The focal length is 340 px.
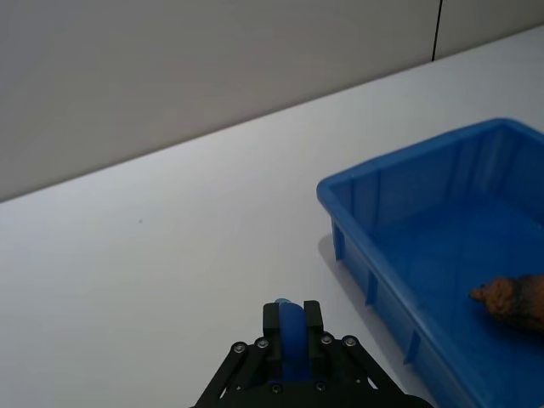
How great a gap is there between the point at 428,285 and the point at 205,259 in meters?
0.18

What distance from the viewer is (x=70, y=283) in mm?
280

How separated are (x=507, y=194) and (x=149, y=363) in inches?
12.22

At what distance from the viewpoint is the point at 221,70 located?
16.18 inches

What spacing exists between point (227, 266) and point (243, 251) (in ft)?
0.07

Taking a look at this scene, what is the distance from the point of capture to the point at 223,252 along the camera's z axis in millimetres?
291

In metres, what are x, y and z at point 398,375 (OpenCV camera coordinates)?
(0.077, 0.109, 0.205)

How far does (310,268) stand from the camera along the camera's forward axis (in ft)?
0.89

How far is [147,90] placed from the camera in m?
0.39

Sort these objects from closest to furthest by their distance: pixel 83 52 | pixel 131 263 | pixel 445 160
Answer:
pixel 445 160 → pixel 131 263 → pixel 83 52

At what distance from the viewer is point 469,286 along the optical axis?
234mm

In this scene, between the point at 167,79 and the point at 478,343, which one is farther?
the point at 167,79

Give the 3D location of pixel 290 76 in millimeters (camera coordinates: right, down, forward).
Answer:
(23, -166, 454)

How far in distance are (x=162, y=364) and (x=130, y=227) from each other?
14.5cm

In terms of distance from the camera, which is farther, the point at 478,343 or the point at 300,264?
the point at 300,264

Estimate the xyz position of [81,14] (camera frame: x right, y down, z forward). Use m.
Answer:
(-0.187, -0.180, 0.322)

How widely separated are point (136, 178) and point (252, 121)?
0.559ft

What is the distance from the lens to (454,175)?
275 millimetres

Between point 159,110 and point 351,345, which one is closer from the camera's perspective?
point 351,345

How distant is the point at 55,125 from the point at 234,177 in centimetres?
20.6

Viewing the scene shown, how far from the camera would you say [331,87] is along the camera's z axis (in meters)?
0.49

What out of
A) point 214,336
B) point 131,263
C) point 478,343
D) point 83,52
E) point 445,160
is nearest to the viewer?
point 478,343

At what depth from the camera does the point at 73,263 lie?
0.973ft
